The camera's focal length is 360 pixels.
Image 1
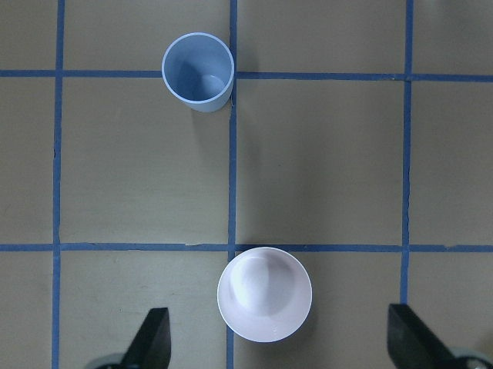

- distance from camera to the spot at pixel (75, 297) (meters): 0.49
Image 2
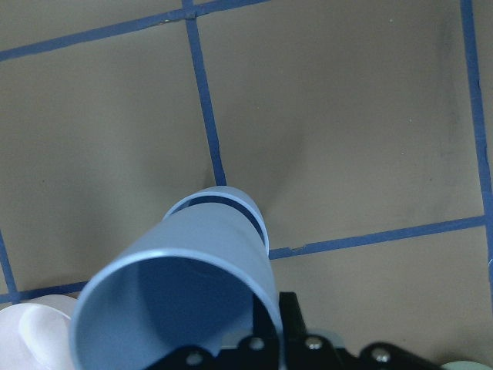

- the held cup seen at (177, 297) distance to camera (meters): 0.21
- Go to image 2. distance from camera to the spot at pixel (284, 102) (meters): 0.33
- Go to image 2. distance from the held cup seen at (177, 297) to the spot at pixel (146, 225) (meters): 0.16
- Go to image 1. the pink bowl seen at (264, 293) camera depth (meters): 0.49
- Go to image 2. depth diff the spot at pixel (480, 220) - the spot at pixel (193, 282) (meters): 0.10
